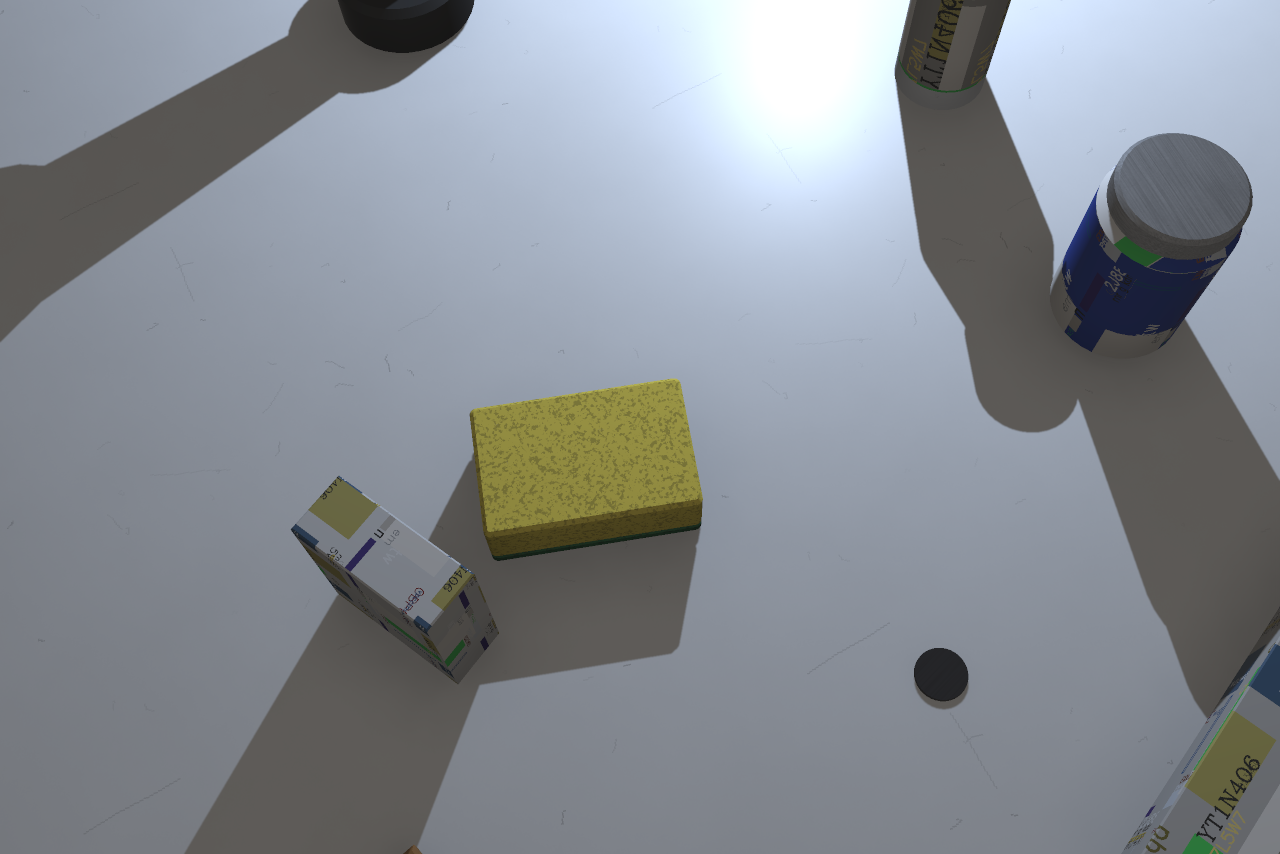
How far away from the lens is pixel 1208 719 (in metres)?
0.591

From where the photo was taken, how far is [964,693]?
60.1cm

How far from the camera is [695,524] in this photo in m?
0.628

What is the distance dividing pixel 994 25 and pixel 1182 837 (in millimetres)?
401

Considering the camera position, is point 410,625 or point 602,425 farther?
point 602,425

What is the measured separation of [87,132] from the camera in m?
0.742

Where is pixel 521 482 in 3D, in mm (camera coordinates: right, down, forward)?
(-54, 25, 610)

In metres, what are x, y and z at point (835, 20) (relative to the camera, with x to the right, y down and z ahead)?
(0.112, -0.234, 0.765)

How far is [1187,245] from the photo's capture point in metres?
0.574

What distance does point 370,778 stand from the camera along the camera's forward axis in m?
0.590

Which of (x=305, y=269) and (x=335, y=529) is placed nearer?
(x=335, y=529)

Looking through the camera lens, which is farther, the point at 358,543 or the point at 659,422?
the point at 659,422

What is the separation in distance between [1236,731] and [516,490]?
1.066 feet

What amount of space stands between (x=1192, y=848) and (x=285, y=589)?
411 mm

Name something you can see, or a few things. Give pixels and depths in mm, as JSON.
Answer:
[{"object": "box", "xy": [398, 578], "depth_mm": 537}, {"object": "coin", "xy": [941, 674], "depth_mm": 602}]

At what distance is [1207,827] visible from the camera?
0.538 m

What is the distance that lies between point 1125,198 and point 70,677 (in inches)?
20.56

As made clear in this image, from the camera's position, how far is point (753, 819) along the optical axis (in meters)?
0.579
